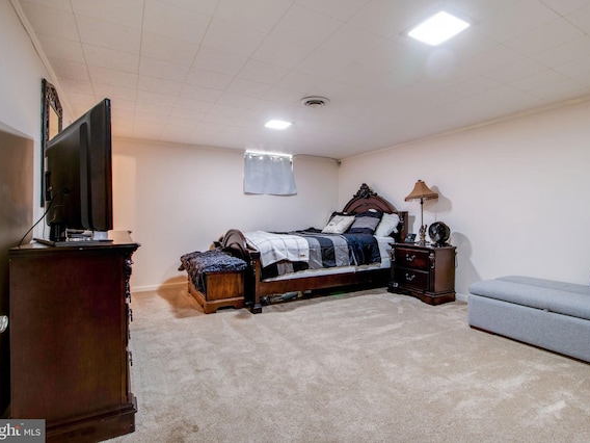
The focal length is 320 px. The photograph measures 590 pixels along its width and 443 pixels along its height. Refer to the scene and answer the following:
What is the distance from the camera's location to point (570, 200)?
124 inches

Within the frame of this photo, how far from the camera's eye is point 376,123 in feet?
13.0

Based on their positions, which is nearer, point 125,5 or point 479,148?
point 125,5

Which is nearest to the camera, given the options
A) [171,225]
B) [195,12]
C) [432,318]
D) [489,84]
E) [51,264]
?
[51,264]

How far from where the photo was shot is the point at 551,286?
293 centimetres

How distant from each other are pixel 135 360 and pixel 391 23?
2.98 metres

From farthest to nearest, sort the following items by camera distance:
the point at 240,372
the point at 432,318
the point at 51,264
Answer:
the point at 432,318, the point at 240,372, the point at 51,264

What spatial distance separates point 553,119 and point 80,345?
4457 millimetres

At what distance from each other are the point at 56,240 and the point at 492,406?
8.86 ft

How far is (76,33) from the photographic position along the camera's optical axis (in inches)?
81.9

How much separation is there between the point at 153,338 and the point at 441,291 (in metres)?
3.37

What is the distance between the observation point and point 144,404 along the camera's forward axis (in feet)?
6.41

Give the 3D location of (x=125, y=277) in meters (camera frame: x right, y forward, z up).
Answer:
(-0.89, 1.72, -0.29)

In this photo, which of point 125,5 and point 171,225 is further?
point 171,225

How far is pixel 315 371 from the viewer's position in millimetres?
2320

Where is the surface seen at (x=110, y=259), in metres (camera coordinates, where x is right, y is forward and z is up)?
(-0.94, 1.67, -0.19)

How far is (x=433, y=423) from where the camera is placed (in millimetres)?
1718

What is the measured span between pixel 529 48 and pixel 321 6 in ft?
4.93

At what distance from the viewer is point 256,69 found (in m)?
2.54

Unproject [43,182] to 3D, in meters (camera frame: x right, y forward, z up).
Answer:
(-1.83, 2.40, 0.28)

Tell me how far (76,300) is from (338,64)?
2279 mm

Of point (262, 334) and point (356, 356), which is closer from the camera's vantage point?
point (356, 356)

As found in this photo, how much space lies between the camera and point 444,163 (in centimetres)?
444
